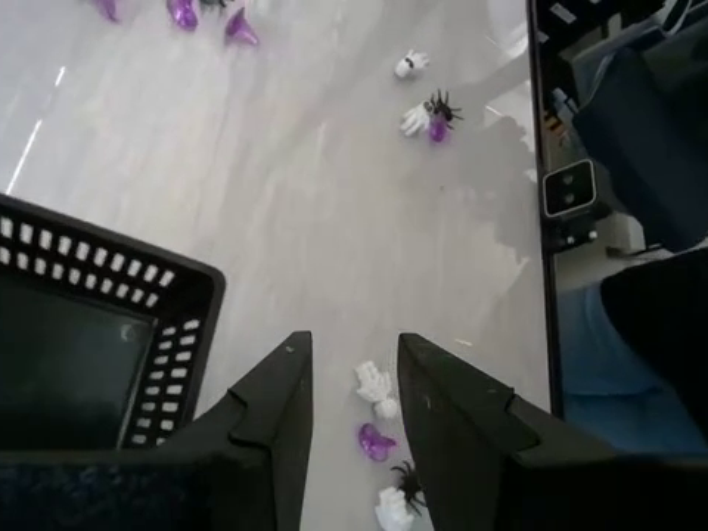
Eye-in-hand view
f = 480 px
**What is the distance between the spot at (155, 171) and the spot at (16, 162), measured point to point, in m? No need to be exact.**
0.06 m

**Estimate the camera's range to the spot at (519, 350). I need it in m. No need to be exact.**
0.37 m

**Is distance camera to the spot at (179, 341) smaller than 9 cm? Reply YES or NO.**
NO

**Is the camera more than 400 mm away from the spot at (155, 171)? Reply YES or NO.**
NO

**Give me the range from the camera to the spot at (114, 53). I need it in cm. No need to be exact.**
25 cm

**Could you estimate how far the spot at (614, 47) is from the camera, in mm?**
1448 mm

